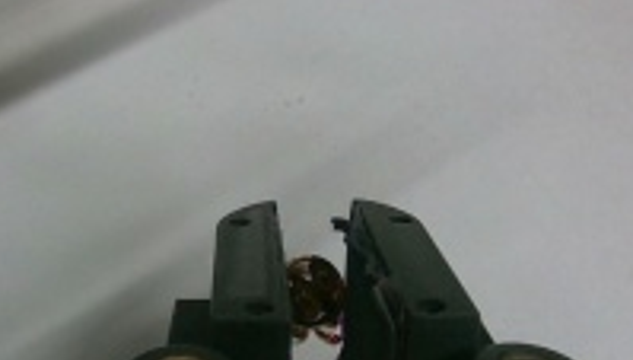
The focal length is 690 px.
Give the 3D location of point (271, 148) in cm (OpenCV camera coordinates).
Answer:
(-1.1, -0.7, 16.2)

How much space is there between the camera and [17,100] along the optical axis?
15.7 centimetres

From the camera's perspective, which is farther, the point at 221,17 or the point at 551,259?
the point at 221,17

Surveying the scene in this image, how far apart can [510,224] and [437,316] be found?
0.089m

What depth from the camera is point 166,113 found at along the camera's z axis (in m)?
0.162

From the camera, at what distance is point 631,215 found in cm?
16.8

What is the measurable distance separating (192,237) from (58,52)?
6.0 cm

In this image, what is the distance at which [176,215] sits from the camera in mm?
149

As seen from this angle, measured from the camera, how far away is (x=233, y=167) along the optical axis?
0.157 metres

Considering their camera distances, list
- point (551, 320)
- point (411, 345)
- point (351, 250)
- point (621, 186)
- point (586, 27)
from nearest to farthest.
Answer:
point (411, 345)
point (351, 250)
point (551, 320)
point (621, 186)
point (586, 27)

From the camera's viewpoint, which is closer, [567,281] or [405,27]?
[567,281]

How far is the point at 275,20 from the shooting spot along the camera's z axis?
7.16 inches

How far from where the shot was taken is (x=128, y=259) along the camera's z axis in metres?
0.142

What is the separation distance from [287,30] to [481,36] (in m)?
0.051

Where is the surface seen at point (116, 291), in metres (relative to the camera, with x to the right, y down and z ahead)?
(-0.041, 0.023, 0.138)

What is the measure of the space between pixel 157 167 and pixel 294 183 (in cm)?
3.1

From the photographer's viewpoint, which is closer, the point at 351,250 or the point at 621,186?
the point at 351,250

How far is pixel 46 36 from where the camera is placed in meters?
0.168

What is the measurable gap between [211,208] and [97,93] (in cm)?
4.1

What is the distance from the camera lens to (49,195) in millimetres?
146

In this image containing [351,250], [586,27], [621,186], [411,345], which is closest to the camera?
[411,345]

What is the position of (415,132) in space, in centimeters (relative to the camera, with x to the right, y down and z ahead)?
(2.3, -1.1, 17.0)

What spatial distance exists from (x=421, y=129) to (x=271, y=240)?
8.3cm
